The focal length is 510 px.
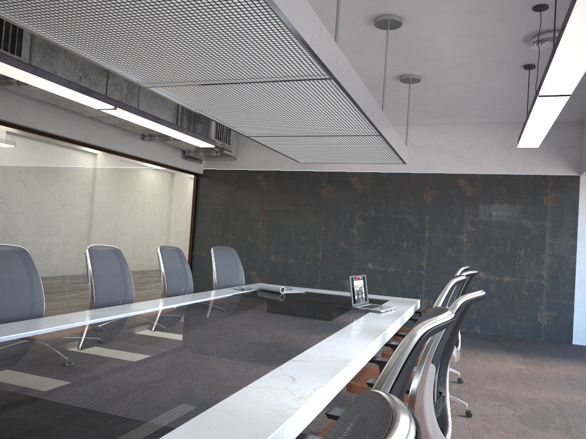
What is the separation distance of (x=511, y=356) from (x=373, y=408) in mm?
6587

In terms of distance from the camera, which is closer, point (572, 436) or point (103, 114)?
point (572, 436)

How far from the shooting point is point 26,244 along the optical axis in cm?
624

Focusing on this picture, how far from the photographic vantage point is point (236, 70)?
3.05 m

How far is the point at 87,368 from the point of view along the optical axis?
6.74 ft

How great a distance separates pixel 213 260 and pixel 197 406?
4073mm

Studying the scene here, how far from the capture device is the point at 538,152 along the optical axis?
25.9ft

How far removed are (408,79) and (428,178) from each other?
272cm

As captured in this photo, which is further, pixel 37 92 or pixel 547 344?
pixel 547 344

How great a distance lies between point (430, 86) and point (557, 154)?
2793 mm

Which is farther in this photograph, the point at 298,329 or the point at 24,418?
the point at 298,329

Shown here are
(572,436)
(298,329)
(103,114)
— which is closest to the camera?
(298,329)

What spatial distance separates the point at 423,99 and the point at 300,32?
16.5ft

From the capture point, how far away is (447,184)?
8.33 m

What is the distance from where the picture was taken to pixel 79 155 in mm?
6995

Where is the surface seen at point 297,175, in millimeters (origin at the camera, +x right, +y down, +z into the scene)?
(88, -807, 9230)

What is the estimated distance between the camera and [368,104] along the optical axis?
389cm

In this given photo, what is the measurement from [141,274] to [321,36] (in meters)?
6.60

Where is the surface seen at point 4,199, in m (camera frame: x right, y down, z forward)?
(-3.37, -0.23, 5.92)

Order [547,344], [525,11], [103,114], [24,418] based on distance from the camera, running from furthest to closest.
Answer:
[547,344] > [103,114] > [525,11] > [24,418]

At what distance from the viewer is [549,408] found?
4.37 metres

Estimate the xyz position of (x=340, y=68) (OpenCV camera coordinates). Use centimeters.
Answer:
(29, -92, 310)

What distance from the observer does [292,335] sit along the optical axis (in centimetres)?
303
